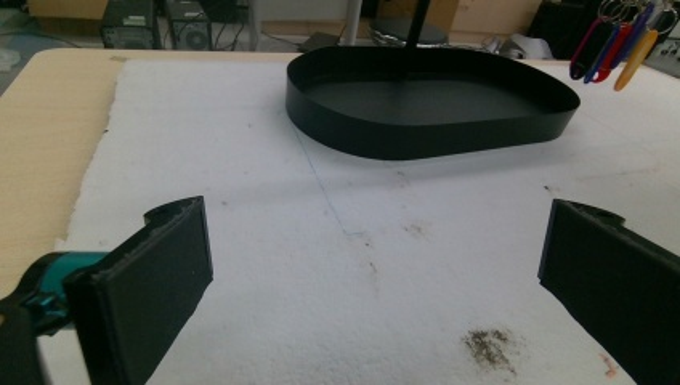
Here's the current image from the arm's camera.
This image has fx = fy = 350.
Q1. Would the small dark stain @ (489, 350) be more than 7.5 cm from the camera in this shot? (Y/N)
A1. Y

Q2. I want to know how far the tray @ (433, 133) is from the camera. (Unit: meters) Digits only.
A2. 0.261

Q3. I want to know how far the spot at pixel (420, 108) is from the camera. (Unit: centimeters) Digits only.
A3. 35.3

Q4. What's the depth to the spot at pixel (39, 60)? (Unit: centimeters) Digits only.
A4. 35.7

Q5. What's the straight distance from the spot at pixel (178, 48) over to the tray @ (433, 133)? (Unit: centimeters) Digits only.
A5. 158.7

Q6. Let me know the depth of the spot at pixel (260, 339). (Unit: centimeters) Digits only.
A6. 14.5

